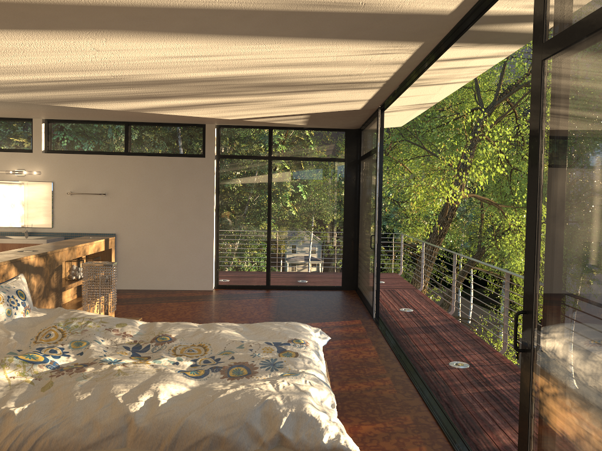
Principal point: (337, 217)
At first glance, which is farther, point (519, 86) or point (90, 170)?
point (519, 86)

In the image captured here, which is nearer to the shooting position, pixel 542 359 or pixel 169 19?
pixel 542 359

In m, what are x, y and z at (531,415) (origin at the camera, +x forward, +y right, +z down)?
(2.04, 0.76, 0.78)

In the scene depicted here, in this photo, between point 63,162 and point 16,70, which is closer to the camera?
point 16,70

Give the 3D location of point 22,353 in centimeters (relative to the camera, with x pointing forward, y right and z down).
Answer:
(263, -160, 69)

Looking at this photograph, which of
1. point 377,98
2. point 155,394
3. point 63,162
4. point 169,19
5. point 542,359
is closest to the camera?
point 542,359

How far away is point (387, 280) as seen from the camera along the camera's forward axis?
899cm

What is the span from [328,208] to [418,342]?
3.27 meters

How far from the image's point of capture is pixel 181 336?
3060 mm

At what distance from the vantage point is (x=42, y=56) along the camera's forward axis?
2.68m

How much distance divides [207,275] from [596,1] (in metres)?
6.90

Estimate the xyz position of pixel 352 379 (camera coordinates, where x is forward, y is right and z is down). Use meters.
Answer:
(4.12, 0.12, 1.28)

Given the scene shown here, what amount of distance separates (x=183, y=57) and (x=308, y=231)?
16.7 feet

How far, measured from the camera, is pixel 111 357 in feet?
8.58

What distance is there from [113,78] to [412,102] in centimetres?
363

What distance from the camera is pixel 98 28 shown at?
2.39 meters

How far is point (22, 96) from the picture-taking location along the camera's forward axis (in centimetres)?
342

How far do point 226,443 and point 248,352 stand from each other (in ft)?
2.76

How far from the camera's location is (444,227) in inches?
442

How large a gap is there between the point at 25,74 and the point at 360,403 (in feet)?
9.64

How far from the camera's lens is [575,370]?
1733 millimetres

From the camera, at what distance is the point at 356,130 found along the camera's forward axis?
7.96 m

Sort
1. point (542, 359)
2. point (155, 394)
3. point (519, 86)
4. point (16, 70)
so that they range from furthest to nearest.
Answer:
point (519, 86), point (16, 70), point (155, 394), point (542, 359)
